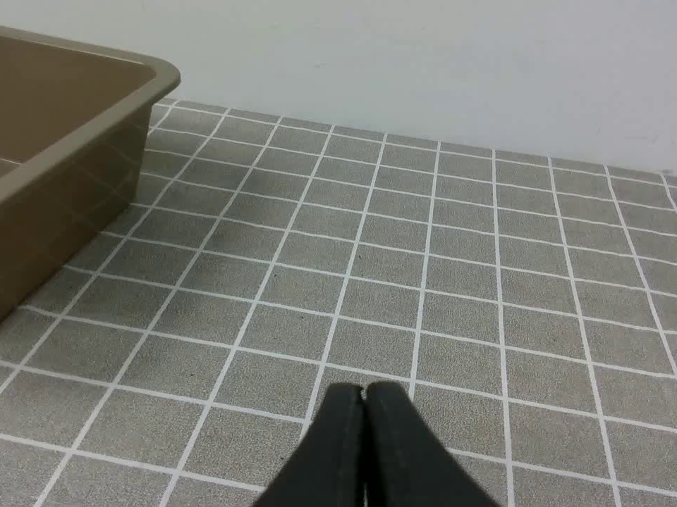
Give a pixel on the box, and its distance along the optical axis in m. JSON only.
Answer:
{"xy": [15, 232], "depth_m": 0.319}

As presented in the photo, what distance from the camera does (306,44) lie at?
581 millimetres

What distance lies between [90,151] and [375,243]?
0.20 m

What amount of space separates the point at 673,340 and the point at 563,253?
0.10m

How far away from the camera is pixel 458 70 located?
22.75 inches

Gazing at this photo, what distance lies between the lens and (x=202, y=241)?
0.43m

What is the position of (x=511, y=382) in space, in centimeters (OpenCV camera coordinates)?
(9.6, 7.1, 35.2)

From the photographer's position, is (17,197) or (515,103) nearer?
(17,197)

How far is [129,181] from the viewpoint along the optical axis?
1.425ft

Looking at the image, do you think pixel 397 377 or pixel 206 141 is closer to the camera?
pixel 397 377

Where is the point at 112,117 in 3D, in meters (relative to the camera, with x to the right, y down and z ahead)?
(-0.123, -0.075, 0.354)

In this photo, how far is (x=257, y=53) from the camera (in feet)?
1.94

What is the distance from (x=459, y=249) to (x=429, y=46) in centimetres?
21.1

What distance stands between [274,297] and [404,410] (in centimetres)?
29.1

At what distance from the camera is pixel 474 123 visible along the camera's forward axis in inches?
23.79

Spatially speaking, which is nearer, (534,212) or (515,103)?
(534,212)

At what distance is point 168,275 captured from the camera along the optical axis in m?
0.40

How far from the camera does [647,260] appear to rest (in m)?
0.48
